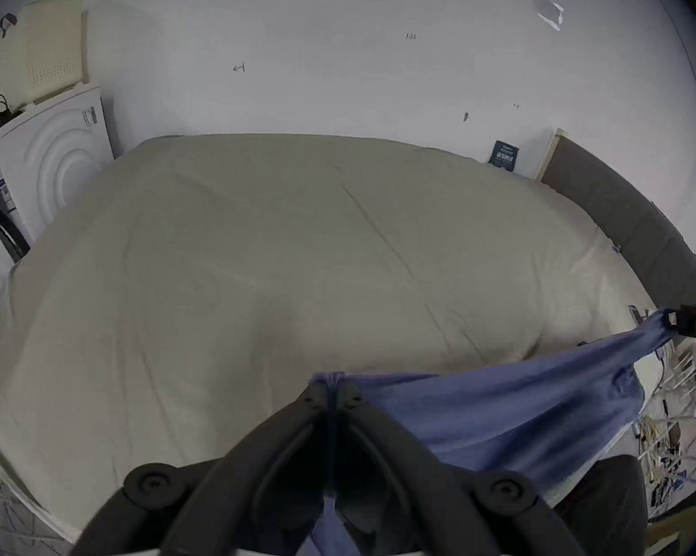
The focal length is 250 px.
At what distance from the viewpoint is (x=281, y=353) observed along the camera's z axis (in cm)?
25.7

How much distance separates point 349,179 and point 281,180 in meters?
0.16

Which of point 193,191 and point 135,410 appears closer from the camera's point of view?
point 135,410

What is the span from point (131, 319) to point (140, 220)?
244 millimetres

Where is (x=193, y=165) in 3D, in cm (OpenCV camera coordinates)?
(-40.9, -30.4, 54.4)

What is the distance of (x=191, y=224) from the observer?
1.234 feet

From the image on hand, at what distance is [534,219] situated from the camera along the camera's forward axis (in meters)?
0.64

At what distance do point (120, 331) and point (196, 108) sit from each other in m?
0.98

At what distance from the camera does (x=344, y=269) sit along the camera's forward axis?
0.36 m

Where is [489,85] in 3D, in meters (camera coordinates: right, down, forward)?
(0.654, -0.871, 0.801)

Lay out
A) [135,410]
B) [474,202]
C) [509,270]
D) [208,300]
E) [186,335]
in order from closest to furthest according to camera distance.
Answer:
[135,410] → [186,335] → [208,300] → [509,270] → [474,202]

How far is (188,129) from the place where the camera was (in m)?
0.80

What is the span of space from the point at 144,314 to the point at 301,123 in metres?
0.94

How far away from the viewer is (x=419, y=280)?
1.196 ft

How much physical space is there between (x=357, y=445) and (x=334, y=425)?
0.052 feet

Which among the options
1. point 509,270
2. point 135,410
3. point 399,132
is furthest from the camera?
point 399,132

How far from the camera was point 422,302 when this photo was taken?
33.7 cm

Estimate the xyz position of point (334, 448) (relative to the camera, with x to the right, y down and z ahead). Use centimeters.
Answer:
(-0.4, 6.7, 8.3)

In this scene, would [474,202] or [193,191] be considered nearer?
[193,191]

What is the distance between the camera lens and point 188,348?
23.7 cm

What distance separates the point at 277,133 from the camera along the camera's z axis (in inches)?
32.81

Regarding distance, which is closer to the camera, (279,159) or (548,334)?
(548,334)

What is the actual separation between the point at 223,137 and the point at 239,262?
704mm
